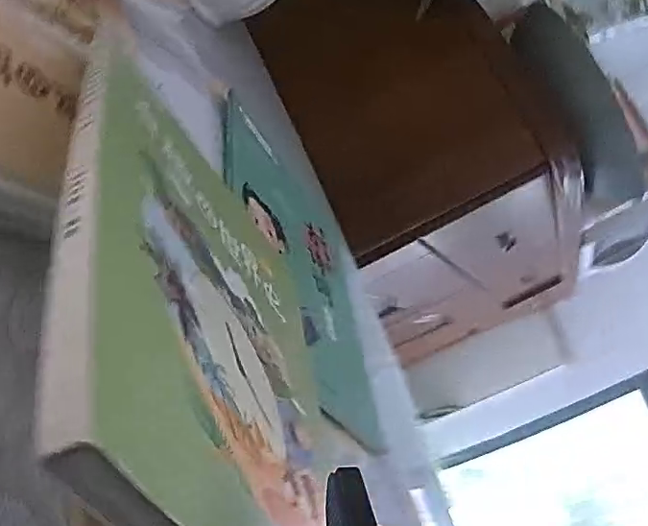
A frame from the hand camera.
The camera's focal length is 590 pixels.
(1) Please tell me the depth of the spot at (515,240) as seen from the camera. Report lengths in centimeters.
Solution: That's 72.7cm.
(2) Let me know the depth of the spot at (492,106). Report lengths in centimeters.
Solution: Depth: 55.0cm.
(3) For this image, determine the depth of the spot at (562,519). Report lengths in centimeters.
Solution: 172.3cm from the camera.
(4) Estimate the distance that separates the spot at (324,342) and the spot at (515,240). Report lengths in centimeters.
Solution: Roughly 45.0cm in a straight line.
(5) I want the one farther from the camera, the spot at (324,342) or the spot at (547,343).
Solution: I'd go with the spot at (547,343).
(6) which one is more distant the spot at (431,59) or the spot at (627,486)
Solution: Probably the spot at (627,486).
